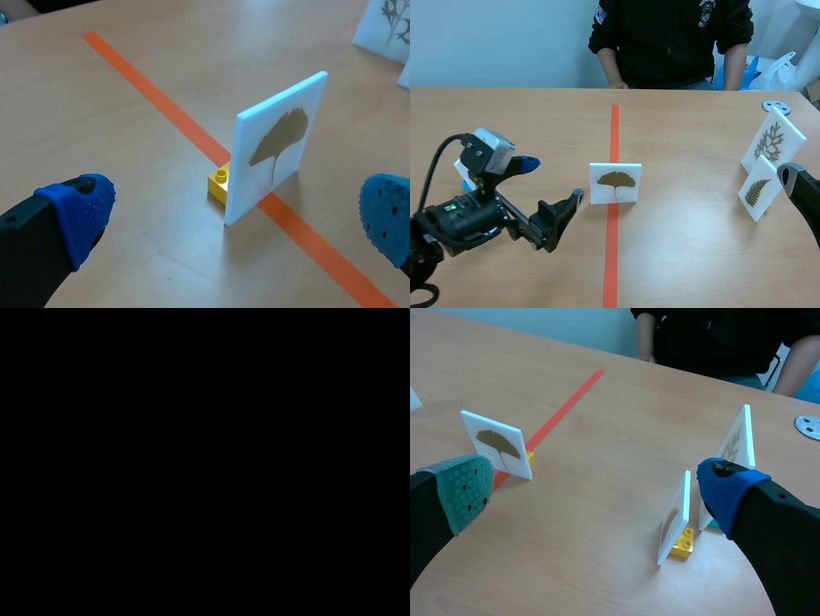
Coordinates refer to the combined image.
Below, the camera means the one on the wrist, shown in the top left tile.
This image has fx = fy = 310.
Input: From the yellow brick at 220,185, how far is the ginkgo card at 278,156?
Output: 5.1 centimeters
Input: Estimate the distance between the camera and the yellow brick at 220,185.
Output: 24.5 centimeters
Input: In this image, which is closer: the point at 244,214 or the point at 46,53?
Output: the point at 244,214
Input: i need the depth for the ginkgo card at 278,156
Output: 23.1 centimeters
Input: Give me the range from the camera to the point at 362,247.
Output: 23.0 centimeters
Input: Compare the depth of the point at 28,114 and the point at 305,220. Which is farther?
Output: the point at 28,114
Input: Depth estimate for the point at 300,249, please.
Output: 22.9 centimeters
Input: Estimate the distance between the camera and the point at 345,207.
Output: 25.5 centimeters
